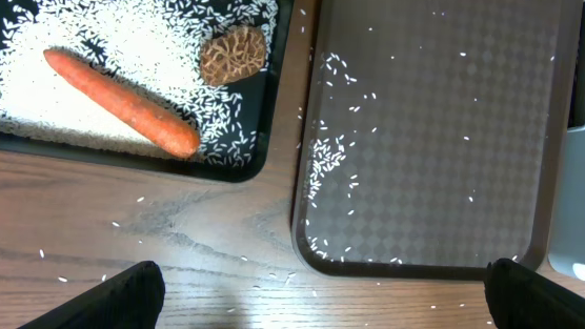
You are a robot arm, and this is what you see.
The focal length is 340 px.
Q1. Relative to the gripper's current aim, how far over and up or down is the black tray at [462, 58]? Roughly is fine. Say it as you would aloud.
A1. Right: one hundred forty-eight millimetres, then up: six millimetres.

Q2. How far is the orange carrot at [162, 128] from where the fingertips are? Roughly is fine. Say it as you would aloud.
A2. Two hundred twenty-nine millimetres.

